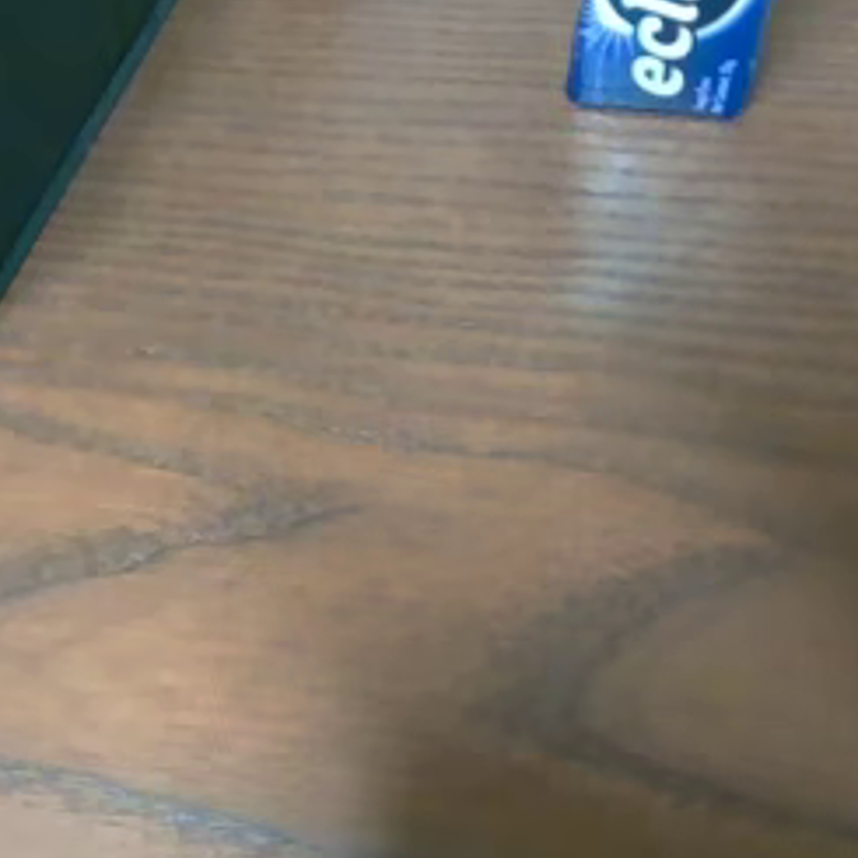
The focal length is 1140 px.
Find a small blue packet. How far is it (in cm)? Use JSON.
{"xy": [670, 26], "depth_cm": 22.4}
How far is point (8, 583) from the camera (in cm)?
21.4
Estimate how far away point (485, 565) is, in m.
0.210
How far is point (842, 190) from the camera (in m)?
0.233
